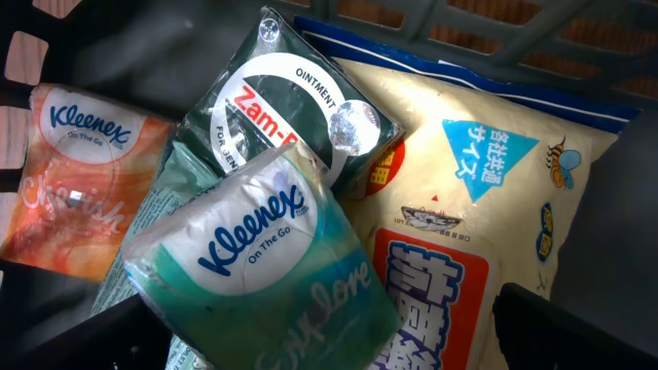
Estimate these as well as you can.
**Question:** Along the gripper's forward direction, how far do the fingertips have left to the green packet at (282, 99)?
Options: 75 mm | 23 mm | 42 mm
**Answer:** 42 mm

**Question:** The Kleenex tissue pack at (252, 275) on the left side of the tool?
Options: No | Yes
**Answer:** Yes

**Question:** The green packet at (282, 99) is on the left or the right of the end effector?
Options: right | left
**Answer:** left

